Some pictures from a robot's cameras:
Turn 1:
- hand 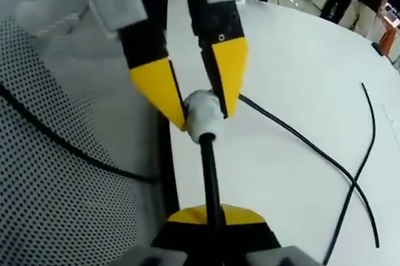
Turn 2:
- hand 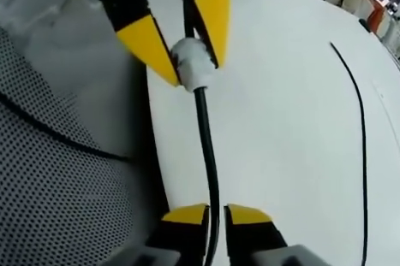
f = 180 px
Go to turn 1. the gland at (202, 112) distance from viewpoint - 0.100 meters
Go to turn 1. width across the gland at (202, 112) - 0.020 meters
